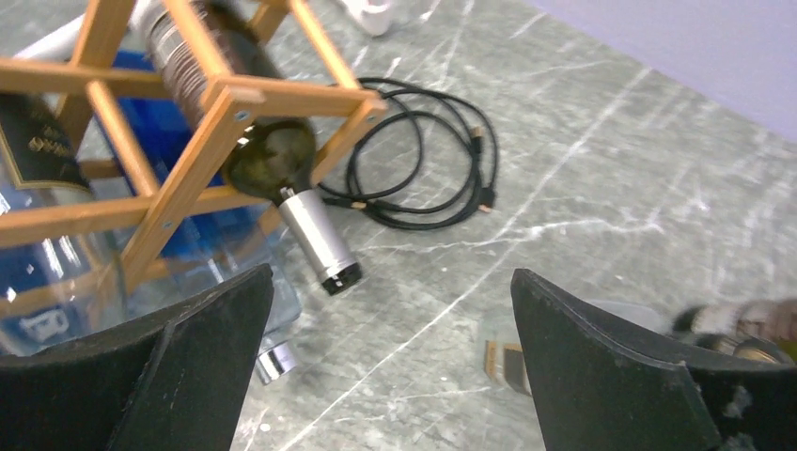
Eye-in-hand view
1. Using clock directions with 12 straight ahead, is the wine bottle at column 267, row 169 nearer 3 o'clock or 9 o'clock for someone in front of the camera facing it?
3 o'clock.
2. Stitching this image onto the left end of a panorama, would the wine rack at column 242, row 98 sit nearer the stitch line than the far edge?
No.
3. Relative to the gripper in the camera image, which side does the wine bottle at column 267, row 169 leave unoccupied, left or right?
Right.
